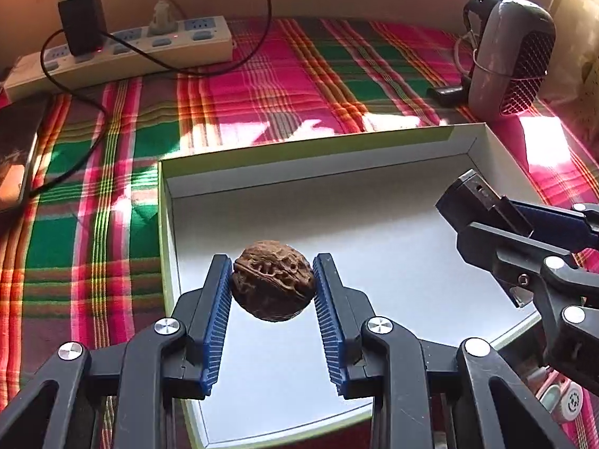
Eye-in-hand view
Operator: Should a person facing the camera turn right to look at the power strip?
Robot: yes
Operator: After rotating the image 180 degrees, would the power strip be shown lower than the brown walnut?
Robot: yes
